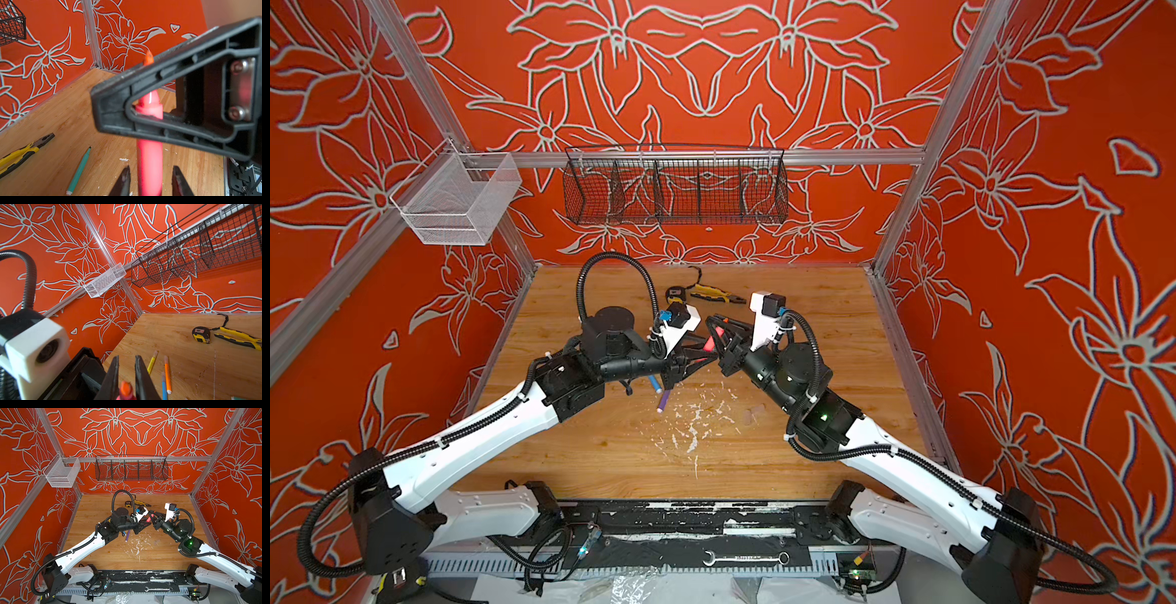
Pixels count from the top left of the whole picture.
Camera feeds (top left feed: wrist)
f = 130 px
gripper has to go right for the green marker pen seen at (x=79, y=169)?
no
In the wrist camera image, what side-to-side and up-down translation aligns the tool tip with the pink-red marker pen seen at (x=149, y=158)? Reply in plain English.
To center the pink-red marker pen seen at (x=149, y=158) on the tool axis, the gripper moves 1 mm to the right and 21 mm up.
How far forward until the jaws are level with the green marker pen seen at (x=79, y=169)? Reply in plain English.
Counting only the direction the gripper points, the green marker pen seen at (x=79, y=169) is ahead of the jaw tips by 189 mm.
